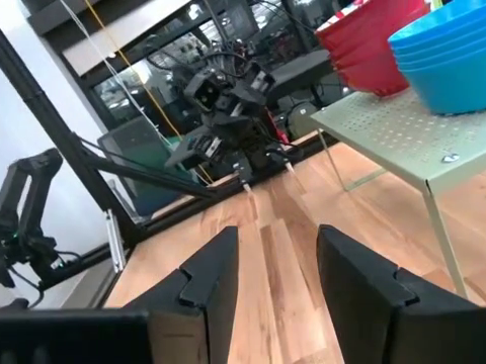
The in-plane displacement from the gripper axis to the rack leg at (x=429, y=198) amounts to 10.4 centimetres right and 2.6 centimetres down.
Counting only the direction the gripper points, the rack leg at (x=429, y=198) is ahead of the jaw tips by 9.4 centimetres.
